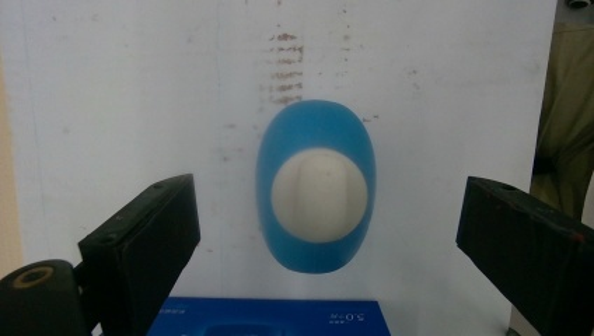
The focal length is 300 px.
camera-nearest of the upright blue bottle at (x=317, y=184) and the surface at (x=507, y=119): The upright blue bottle at (x=317, y=184)
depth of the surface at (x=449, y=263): 12.6 in
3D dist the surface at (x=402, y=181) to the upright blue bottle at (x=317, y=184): 9.2 in
